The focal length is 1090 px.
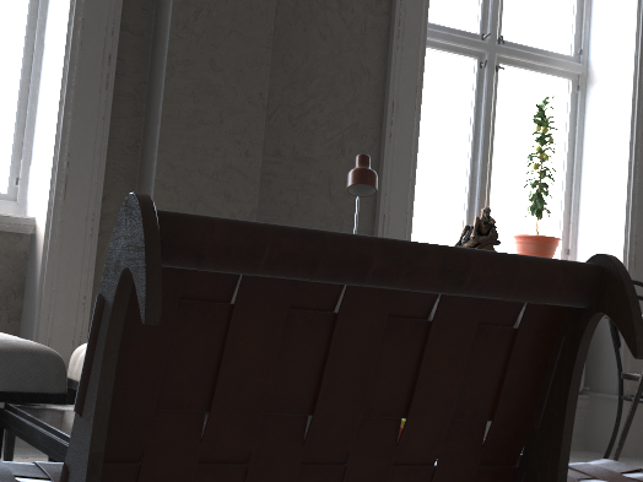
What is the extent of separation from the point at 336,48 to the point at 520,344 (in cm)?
400

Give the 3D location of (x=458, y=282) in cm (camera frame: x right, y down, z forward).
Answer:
(13, 4, 100)

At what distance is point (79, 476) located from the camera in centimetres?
89

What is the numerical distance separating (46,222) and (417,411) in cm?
347

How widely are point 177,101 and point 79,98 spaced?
1.30ft

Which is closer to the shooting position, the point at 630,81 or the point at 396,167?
the point at 396,167

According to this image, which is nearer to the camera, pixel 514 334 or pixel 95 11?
pixel 514 334

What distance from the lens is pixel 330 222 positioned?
495cm

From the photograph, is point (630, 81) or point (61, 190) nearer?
point (61, 190)

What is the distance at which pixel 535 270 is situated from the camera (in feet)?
3.39

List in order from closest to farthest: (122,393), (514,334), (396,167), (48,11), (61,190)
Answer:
(122,393) < (514,334) < (61,190) < (48,11) < (396,167)

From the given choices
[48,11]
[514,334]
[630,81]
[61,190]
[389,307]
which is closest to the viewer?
[389,307]

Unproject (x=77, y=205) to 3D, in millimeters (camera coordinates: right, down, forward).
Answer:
(-980, -144, 4354)

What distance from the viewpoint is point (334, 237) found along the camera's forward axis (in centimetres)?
93

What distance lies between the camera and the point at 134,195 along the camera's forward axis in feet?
2.76

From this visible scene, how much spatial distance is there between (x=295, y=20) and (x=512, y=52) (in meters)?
1.58

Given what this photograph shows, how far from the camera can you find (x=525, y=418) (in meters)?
1.14

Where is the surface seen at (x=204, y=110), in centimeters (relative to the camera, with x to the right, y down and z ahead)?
(-48, -54, 444)

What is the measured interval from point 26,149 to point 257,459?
3.88 m

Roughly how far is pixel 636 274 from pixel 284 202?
2.11 meters

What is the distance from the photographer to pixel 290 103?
15.9ft

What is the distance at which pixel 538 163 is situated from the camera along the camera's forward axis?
5.84 m

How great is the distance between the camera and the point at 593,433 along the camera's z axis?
5.86m
